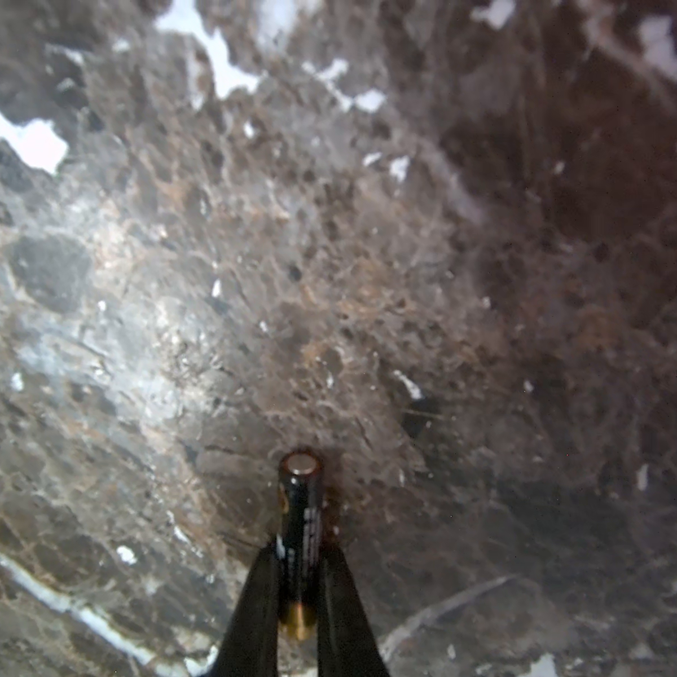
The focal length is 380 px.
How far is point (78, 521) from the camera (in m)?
0.097
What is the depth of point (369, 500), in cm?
9.1
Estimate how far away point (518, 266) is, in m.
0.075
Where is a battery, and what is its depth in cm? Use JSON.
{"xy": [300, 466], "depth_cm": 8.2}
